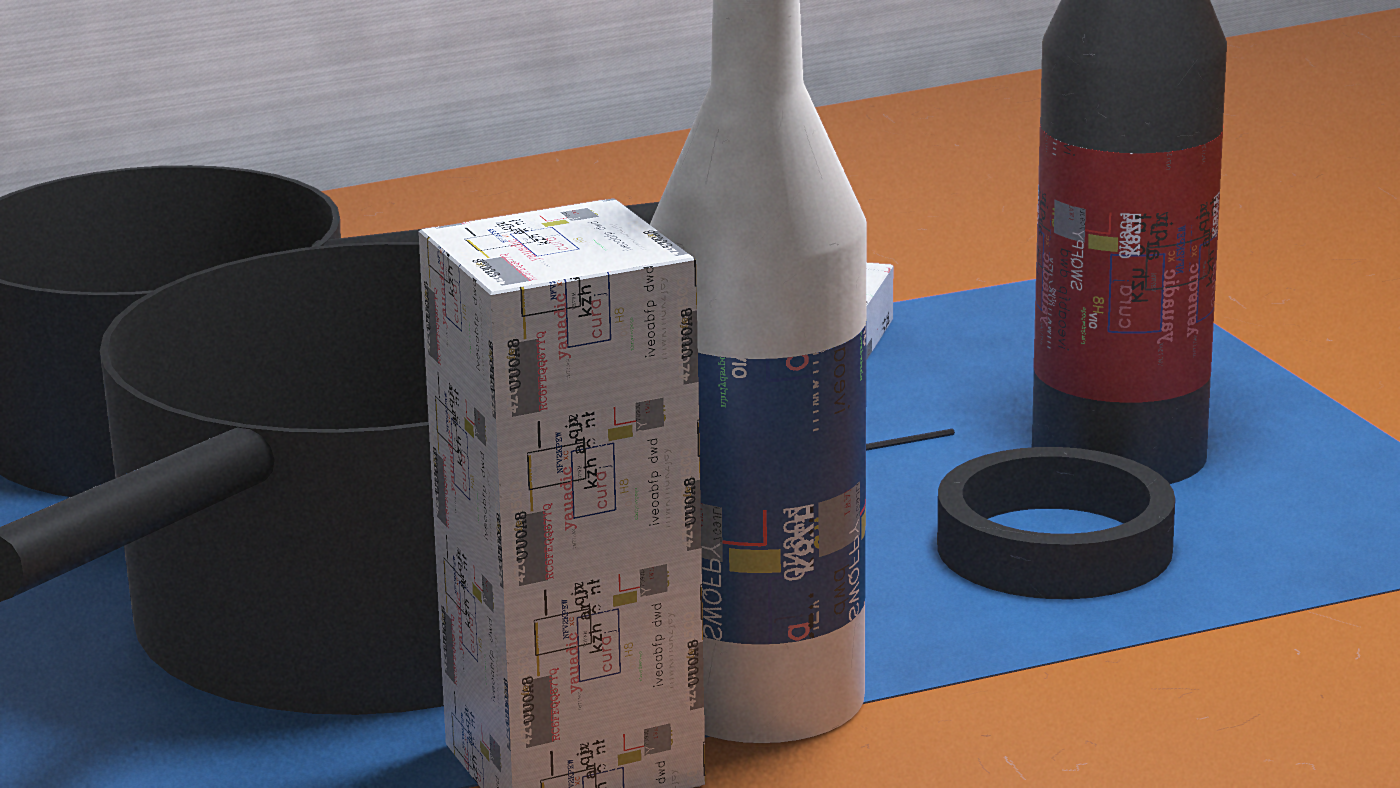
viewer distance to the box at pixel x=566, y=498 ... 1.06 m
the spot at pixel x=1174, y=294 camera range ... 1.32 m
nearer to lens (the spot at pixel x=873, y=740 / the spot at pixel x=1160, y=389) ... the spot at pixel x=873, y=740
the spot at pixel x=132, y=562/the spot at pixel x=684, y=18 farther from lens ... the spot at pixel x=684, y=18
